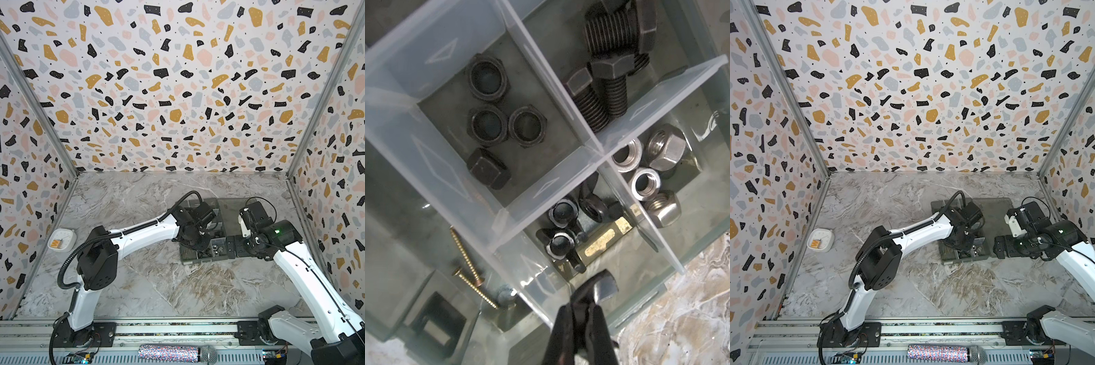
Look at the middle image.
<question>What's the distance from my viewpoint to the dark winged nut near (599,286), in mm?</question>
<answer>About 91 mm.</answer>
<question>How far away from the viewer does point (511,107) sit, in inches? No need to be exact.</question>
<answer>That's 6 in.</answer>
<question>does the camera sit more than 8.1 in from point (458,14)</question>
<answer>No</answer>
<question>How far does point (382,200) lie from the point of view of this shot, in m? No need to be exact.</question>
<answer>Roughly 0.15 m.</answer>
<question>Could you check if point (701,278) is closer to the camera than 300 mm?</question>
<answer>Yes</answer>
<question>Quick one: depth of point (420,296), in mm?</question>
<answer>Approximately 140 mm.</answer>
